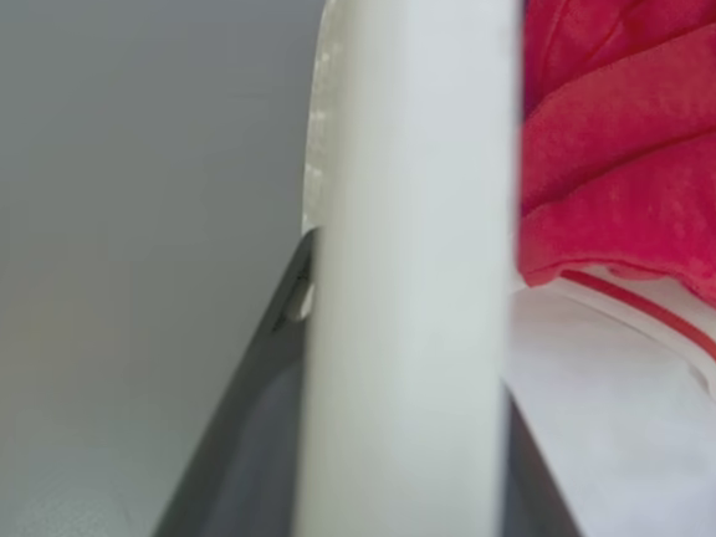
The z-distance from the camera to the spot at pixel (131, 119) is 25 centimetres.
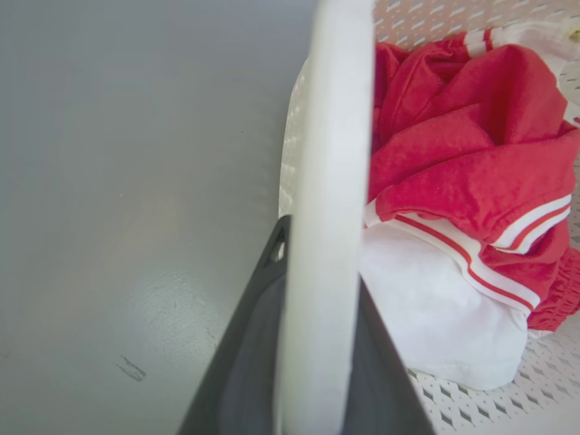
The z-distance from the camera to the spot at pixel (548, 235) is 15 centimetres.
